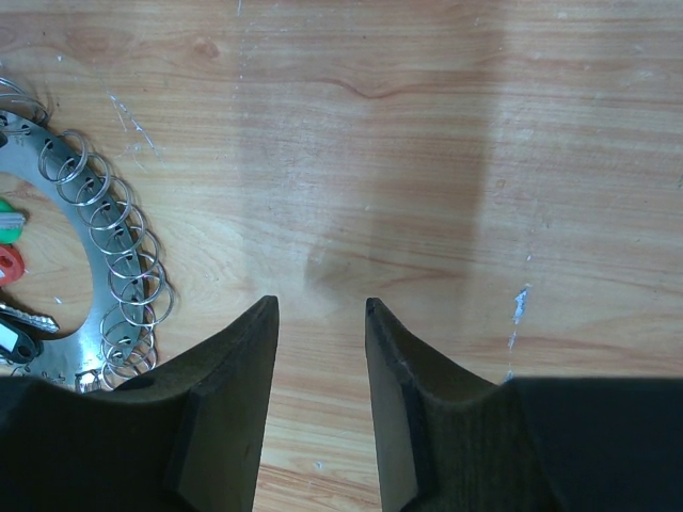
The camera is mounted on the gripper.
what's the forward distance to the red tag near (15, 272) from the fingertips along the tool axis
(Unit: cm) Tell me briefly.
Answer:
Around 4.2 cm to go.
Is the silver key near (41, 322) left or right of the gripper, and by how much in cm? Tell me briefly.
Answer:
From here, 14.7 cm to the left.
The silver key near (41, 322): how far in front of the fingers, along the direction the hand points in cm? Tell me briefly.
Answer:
2.8 cm forward.
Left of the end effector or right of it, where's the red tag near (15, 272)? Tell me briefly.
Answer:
It's left for the red tag near (15, 272).
